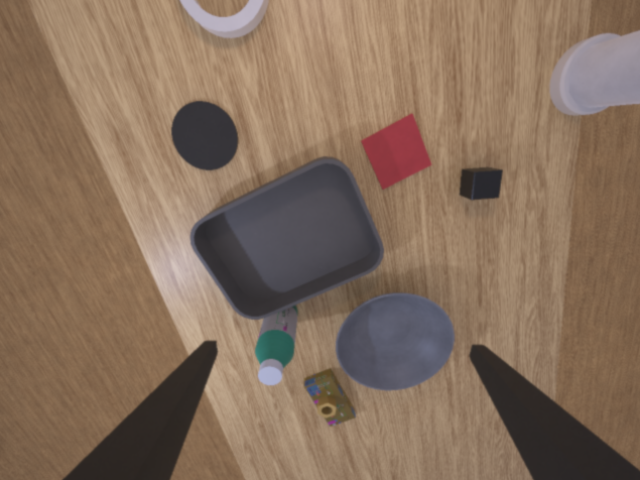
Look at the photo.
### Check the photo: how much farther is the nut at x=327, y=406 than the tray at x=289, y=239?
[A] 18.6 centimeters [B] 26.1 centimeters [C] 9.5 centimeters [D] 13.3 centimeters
C

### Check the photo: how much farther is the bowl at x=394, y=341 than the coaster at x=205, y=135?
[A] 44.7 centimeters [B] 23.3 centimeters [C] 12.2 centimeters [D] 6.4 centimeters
C

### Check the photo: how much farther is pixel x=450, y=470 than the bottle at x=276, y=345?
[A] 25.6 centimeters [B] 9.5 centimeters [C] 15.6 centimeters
A

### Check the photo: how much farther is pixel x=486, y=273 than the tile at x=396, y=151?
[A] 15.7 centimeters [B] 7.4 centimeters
B

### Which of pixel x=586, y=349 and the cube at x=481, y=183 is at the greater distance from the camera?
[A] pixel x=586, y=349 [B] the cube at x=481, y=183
A

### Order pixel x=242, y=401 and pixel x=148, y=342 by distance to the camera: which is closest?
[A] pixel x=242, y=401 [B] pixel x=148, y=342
A

